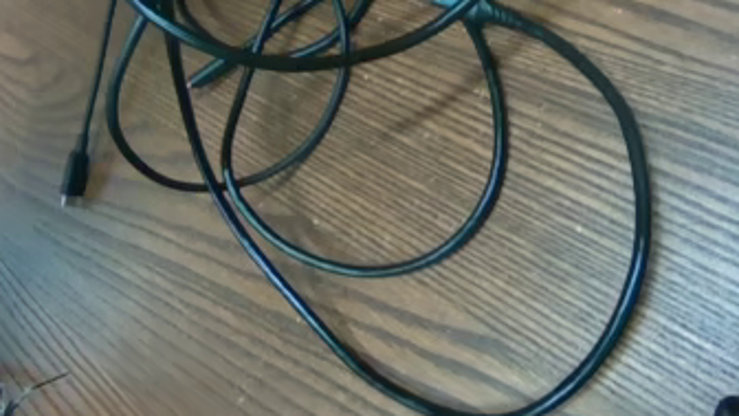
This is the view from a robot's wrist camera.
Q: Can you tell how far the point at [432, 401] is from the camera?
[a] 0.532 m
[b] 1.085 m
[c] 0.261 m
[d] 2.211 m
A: [c] 0.261 m
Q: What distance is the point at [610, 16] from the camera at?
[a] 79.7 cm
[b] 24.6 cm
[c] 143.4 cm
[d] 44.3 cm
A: [b] 24.6 cm
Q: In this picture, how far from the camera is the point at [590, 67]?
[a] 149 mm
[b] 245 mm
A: [b] 245 mm
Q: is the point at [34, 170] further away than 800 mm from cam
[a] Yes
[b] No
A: [b] No
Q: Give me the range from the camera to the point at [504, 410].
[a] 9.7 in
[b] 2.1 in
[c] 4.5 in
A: [a] 9.7 in
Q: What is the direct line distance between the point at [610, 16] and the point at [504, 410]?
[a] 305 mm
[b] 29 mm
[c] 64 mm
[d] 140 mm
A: [d] 140 mm
